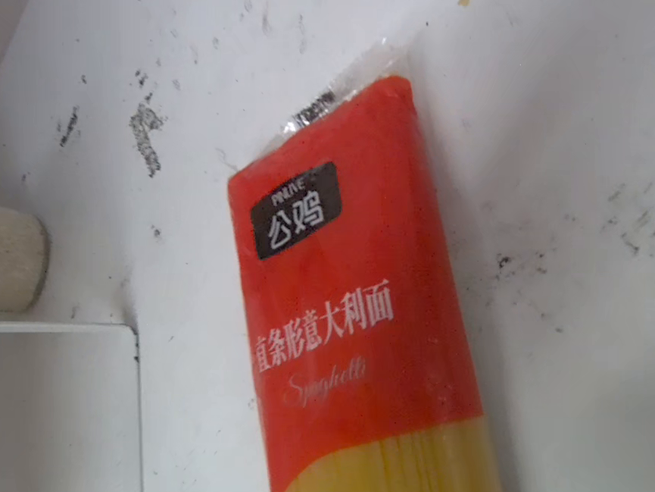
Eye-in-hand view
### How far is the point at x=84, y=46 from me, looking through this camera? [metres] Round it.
0.37

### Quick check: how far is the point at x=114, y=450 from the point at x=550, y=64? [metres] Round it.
0.26

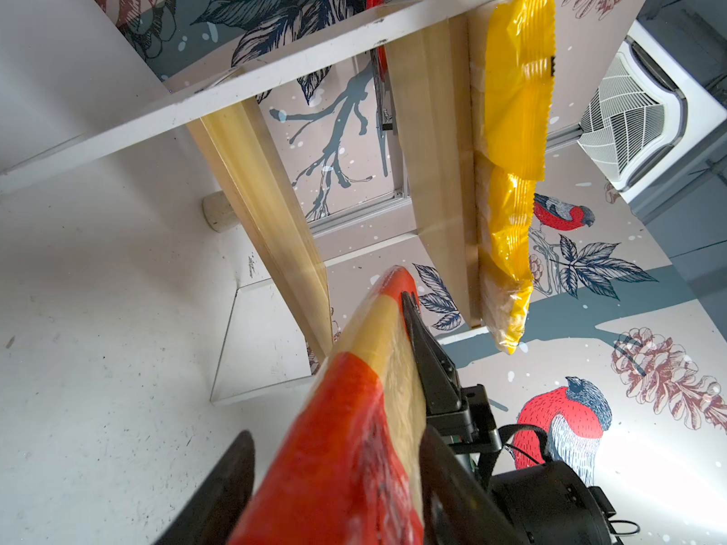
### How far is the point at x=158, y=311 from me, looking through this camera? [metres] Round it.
0.32

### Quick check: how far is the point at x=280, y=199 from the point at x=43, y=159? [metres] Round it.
0.19

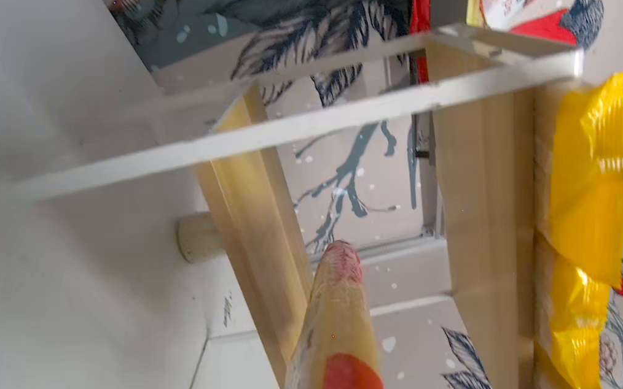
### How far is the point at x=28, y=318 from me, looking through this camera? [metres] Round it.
0.29

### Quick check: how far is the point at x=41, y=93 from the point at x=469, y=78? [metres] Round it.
0.34

